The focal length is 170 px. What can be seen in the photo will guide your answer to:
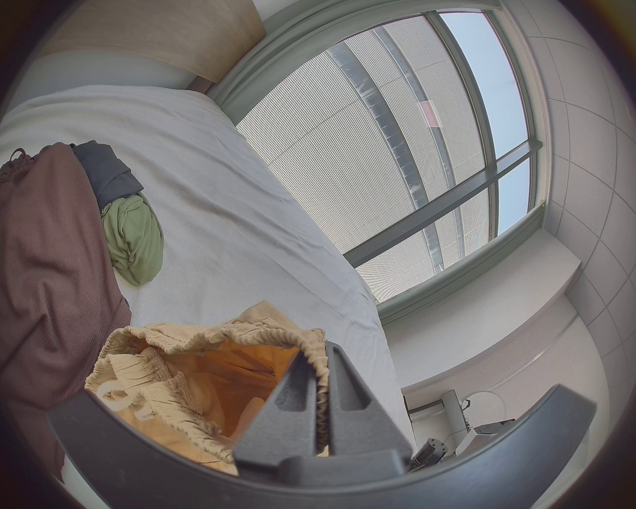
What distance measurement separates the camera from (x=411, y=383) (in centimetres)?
143.4

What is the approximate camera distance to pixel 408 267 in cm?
159.6

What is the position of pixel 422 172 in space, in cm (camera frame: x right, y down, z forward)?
(83.4, -65.5, 115.1)

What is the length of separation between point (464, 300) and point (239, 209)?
2.34 metres

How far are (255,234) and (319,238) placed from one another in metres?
0.60

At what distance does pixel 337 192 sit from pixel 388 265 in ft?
2.76

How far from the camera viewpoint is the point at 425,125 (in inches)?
36.60

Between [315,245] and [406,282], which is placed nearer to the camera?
[315,245]

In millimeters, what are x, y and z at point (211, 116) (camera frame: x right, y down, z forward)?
(-489, -635, 573)

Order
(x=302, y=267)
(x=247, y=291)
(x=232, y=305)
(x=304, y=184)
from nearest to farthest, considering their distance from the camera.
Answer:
(x=232, y=305), (x=247, y=291), (x=302, y=267), (x=304, y=184)

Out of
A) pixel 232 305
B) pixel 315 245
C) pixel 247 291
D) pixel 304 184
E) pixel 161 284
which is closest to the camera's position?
pixel 161 284

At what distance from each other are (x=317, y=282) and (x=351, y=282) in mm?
508

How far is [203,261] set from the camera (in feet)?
0.96

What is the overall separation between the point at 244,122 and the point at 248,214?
0.81 meters

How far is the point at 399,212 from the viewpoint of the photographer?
136.0 cm

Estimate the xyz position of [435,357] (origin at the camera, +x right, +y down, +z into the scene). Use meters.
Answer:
(1.270, 1.104, 1.451)

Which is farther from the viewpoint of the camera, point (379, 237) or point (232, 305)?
point (379, 237)

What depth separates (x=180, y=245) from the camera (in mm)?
260

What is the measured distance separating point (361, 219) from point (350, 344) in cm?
101.2

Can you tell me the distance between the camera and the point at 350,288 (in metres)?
1.05

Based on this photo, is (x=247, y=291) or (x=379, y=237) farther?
(x=379, y=237)

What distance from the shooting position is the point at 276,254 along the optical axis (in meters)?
0.53

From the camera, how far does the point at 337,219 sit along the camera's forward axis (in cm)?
135.8
